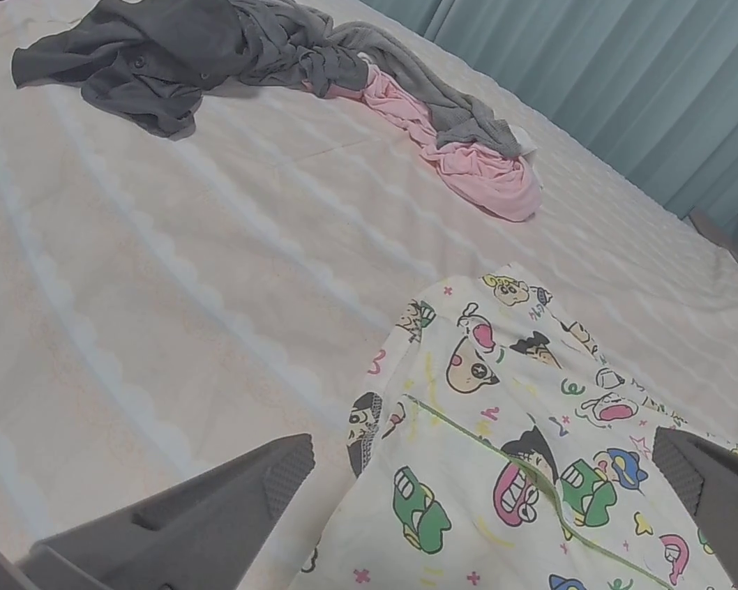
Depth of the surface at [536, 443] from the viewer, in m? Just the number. 0.21
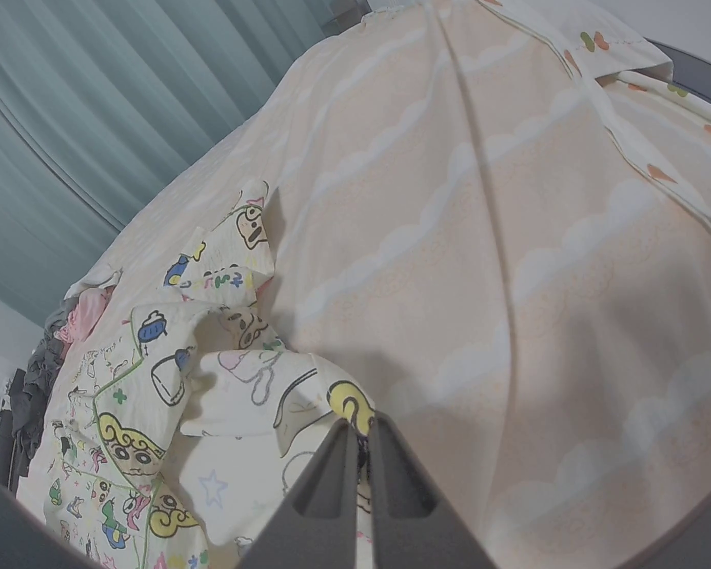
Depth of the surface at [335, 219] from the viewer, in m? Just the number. 0.17
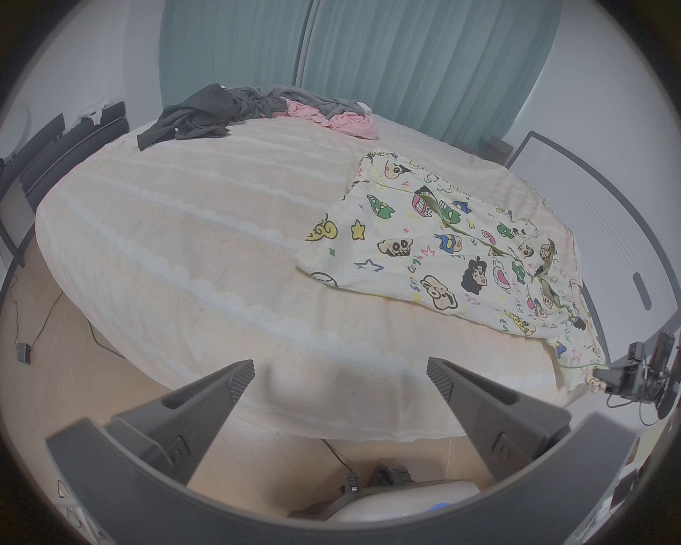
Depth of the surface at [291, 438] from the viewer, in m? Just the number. 0.10
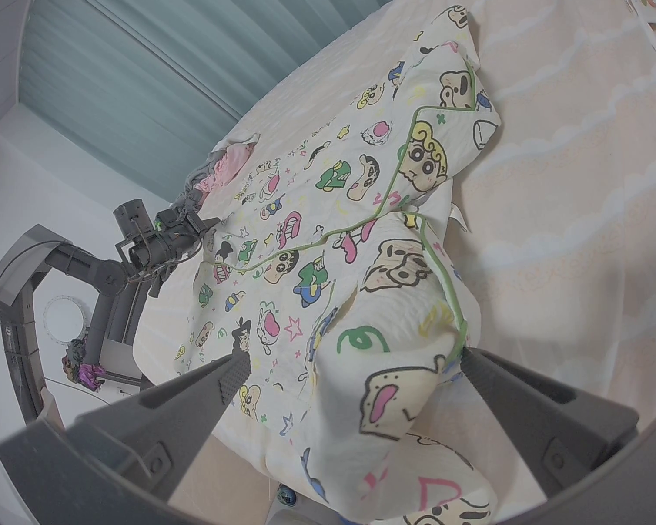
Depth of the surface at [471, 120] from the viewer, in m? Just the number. 0.12
